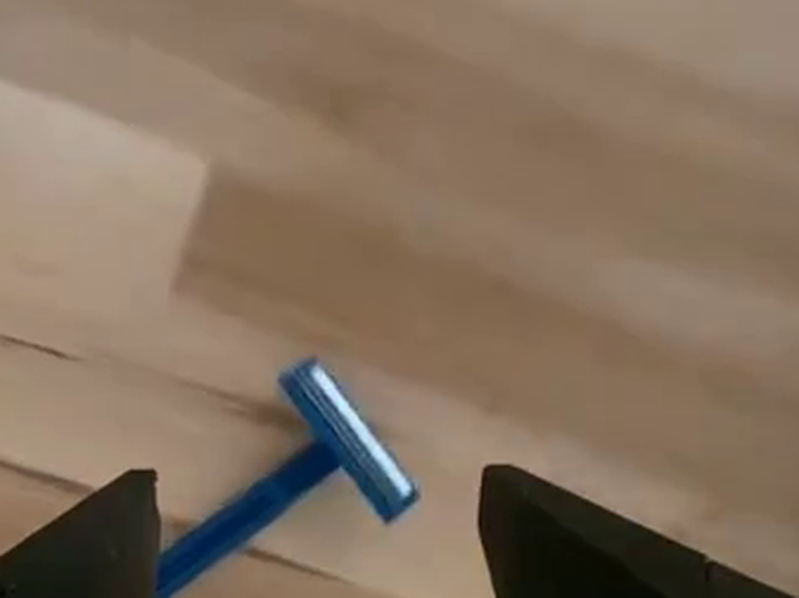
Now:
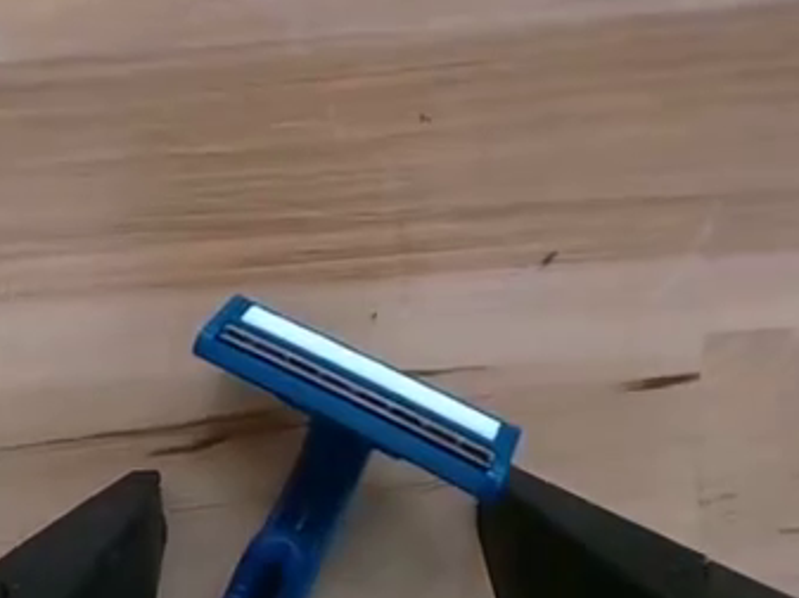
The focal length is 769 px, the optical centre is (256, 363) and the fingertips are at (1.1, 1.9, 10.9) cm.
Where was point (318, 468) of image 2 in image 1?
[307, 462]
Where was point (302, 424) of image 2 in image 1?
[309, 438]
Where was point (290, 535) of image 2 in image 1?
[280, 486]
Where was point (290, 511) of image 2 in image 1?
[284, 475]
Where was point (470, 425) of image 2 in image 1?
[396, 483]
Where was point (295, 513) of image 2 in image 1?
[286, 477]
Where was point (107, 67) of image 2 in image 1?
[304, 201]
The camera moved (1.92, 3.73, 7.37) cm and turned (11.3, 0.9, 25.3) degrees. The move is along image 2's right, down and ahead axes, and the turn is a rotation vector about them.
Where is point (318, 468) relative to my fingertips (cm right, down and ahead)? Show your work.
Same point in image 1: (307, 462)
Lens distortion: small
With the camera's turn undone = (307, 462) rotated by (-11.3, -0.9, -25.3) degrees = (370, 586)
Disparity in y = 586 - 468 = 118 px
Pixels from centre = 586 - 363 = 223 px
Depth = (focal length * move down - pixels from centre * move ahead) / disparity = (769 * 3.73 - 223 * 7.37) / 118 = (2868.37 - 1643.51) / 118 = 1224.86 / 118 = 10.4 cm
Right of the camera = (x - centre x) * depth / focal length = (318 - 256) * 10.4 / 769 = 0.8 cm
Down from the camera = (y - centre y) * depth / focal length = (468 - 363) * 10.4 / 769 = 1.4 cm
From the fingertips = (right, down, depth) - fingertips = (0.8, 1.4, 10.4) - (1.1, 1.9, 10.9) = (-0.3, -0.5, -0.5) cm
Is that point where the fingertips would close? yes
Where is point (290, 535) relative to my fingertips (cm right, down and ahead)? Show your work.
Same point in image 1: (280, 486)
Lens distortion: small
With the camera's turn undone = (280, 486) rotated by (-11.3, -0.9, -25.3) degrees = (356, 622)
Disparity in y = 622 - 535 = 87 px
Pixels from centre = 622 - 363 = 259 px
Depth = (focal length * move down - pixels from centre * move ahead) / disparity = (769 * 3.73 - 259 * 7.37) / 87 = (2868.37 - 1908.83) / 87 = 959.54 / 87 = 11.0 cm
Right of the camera = (x - centre x) * depth / focal length = (290 - 256) * 11.0 / 769 = 0.5 cm
Down from the camera = (y - centre y) * depth / focal length = (535 - 363) * 11.0 / 769 = 2.5 cm
From the fingertips = (right, down, depth) - fingertips = (0.5, 2.5, 11.0) - (1.1, 1.9, 10.9) = (-0.6, 0.6, 0.1) cm
Is that point where the fingertips would close? yes
